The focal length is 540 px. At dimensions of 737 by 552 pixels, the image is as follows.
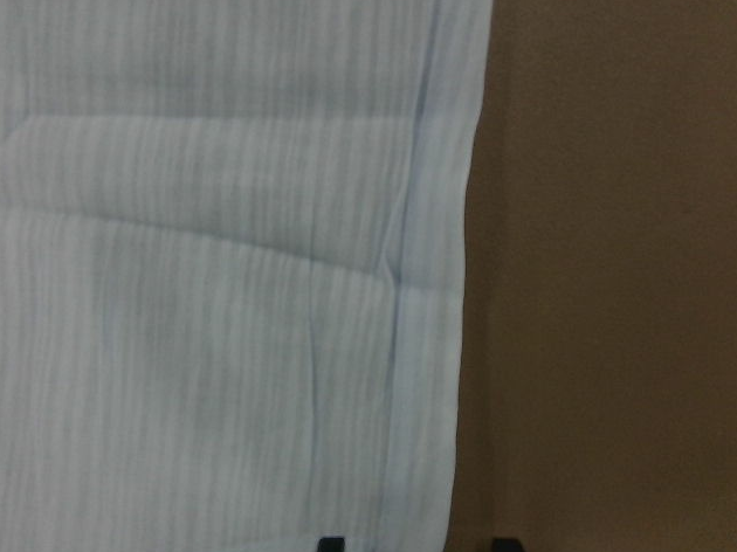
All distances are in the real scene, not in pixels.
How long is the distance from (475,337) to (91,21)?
137mm

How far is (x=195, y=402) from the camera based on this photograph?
0.513 ft

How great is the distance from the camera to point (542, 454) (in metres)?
0.152

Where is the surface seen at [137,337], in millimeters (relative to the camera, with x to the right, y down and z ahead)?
(-66, 18, 155)

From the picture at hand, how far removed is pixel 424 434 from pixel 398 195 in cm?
6.7

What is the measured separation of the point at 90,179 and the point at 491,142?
0.112 metres

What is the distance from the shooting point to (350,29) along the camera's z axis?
0.146 metres

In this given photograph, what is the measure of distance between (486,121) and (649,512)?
0.118 metres

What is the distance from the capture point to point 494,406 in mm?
151

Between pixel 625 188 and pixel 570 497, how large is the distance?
8.7cm

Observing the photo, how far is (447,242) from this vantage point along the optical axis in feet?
0.479

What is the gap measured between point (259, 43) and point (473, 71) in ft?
0.191

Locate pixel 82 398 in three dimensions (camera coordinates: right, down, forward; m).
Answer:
(-0.083, 0.036, 0.158)

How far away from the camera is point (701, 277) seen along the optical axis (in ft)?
0.477

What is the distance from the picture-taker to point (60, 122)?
0.152 m

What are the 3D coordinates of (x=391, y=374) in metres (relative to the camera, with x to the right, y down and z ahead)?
(0.006, 0.028, 0.152)

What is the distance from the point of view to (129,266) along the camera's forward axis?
15.4 cm

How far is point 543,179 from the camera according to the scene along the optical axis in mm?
146
